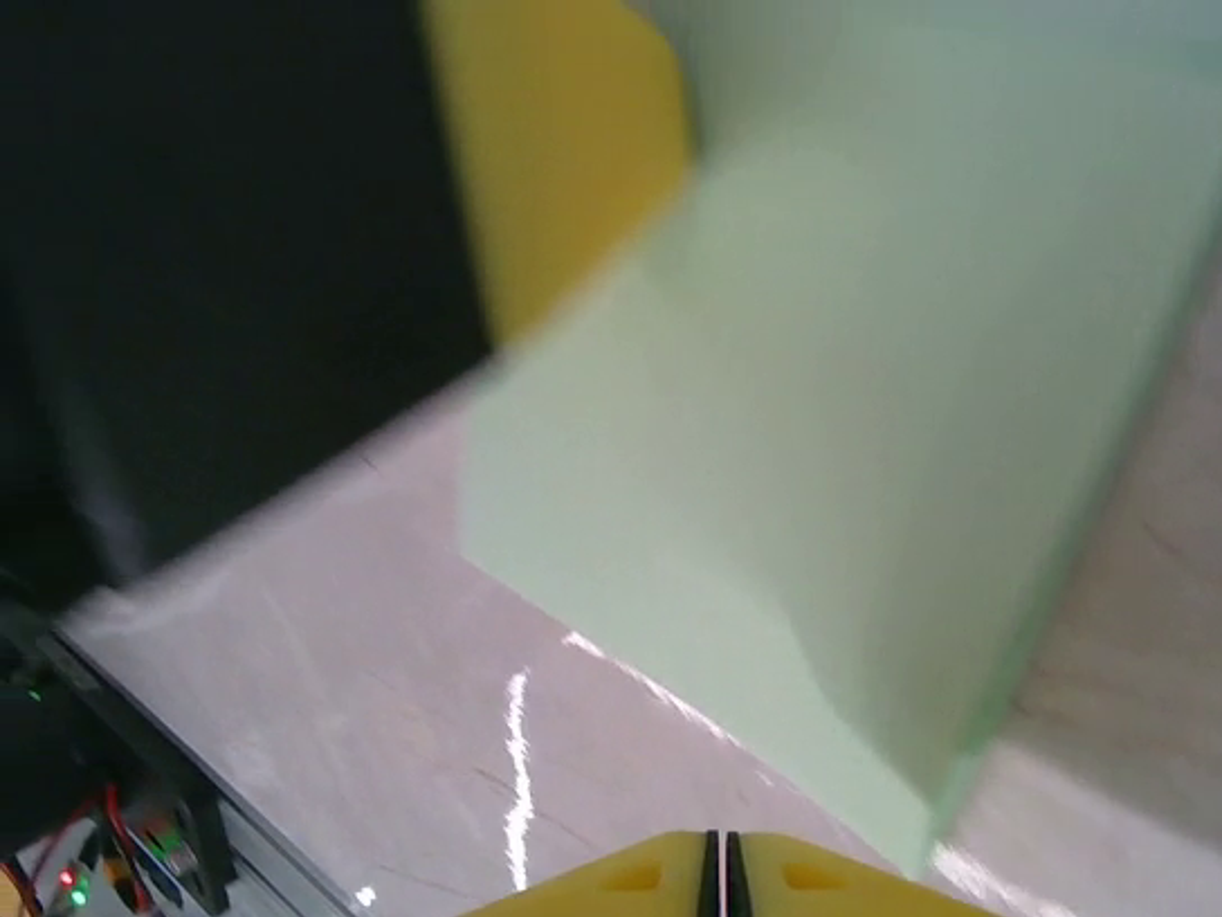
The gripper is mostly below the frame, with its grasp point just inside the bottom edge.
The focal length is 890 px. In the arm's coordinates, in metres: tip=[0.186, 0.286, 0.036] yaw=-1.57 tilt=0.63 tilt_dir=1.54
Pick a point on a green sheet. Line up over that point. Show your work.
Green sheet: pixel (800, 459)
Going straight down, the gripper lands at: (862, 726)
Gap right in the picture ≈ -0.010 m
Gap up in the picture ≈ 0.035 m
Picture right, in the arm's axes = (cos(yaw), sin(yaw)) = (cos(-1.57), sin(-1.57)) = (0.001, -1.000)
Picture up, in the arm's axes = (-sin(yaw), cos(yaw)) = (1.000, 0.001)
Move = gap right × picture right + gap up × picture up = -0.010 × (0.001, -1.000) + 0.035 × (1.000, 0.001) = (0.035, 0.010) m
Goal = tip + move = (0.186, 0.286) + (0.035, 0.010) = (0.221, 0.296) m
Distance to move = √(0.035² + 0.010²) = 0.036 m
Already lined up (within 0.02 m)? 0.036 ≥ 0.02, so no
